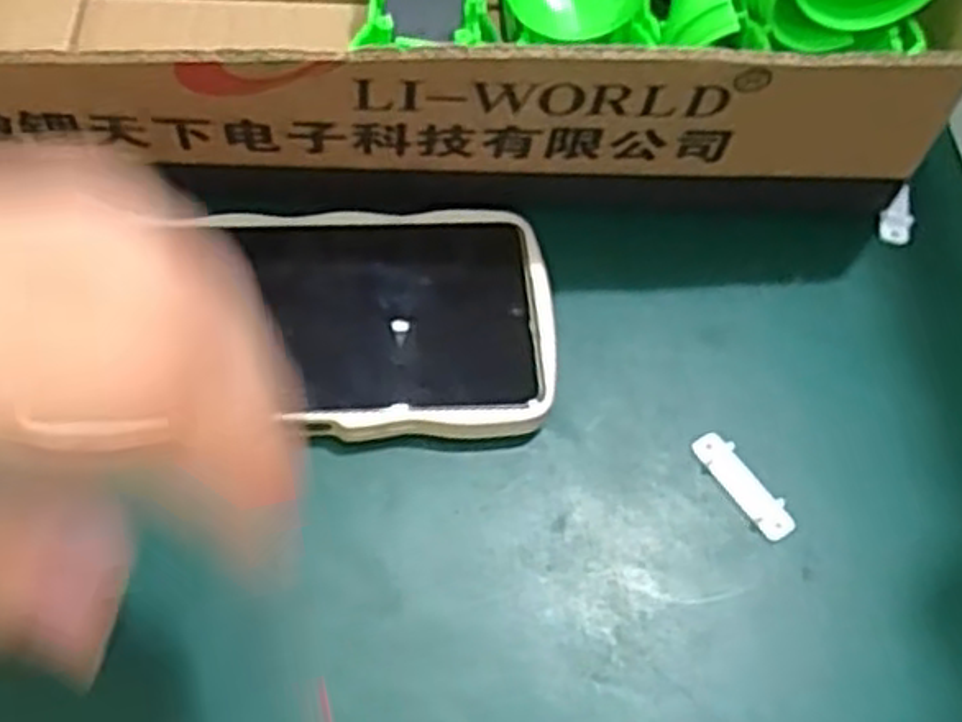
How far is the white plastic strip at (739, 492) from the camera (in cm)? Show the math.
Endpoints: (700, 436), (788, 535)
True size ≈ 4.1 cm
Apparent size = √((788 - 700)² + (535 - 436)²) = 132 px
Focal length ≈ 1060 px
Depth = focal length · true size / apparent size = 1060 · 4.1 / 132 = 32.9 cm
